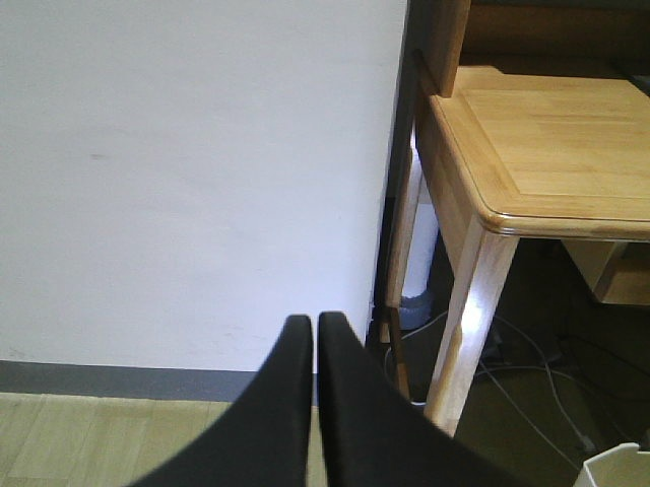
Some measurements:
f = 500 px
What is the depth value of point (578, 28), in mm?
About 870 millimeters.
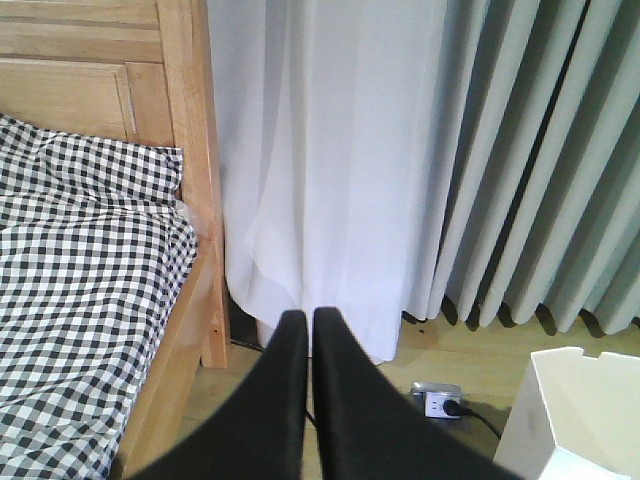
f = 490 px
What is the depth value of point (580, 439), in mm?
About 799 millimeters.
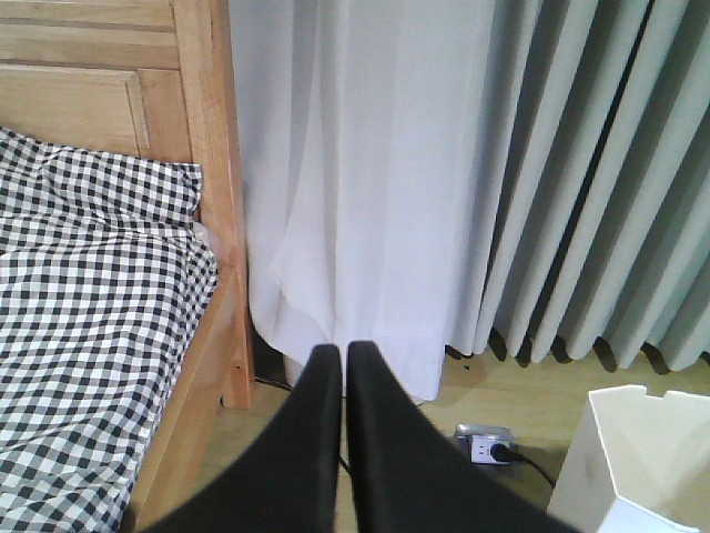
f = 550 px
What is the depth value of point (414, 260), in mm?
About 1054 millimeters.
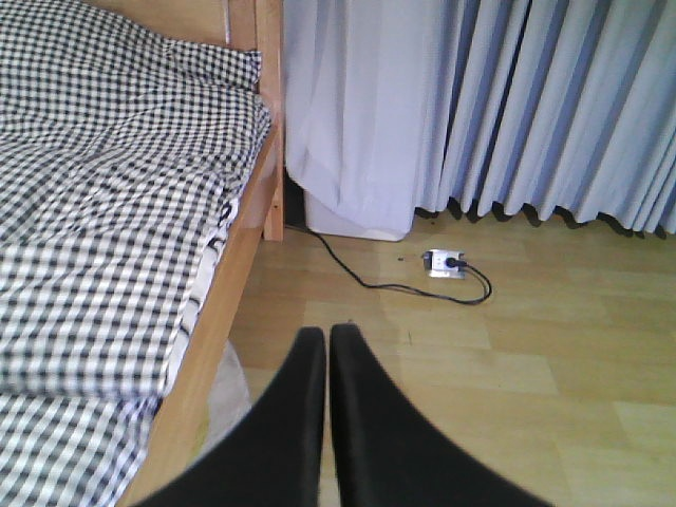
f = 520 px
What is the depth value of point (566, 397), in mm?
About 1243 millimeters.
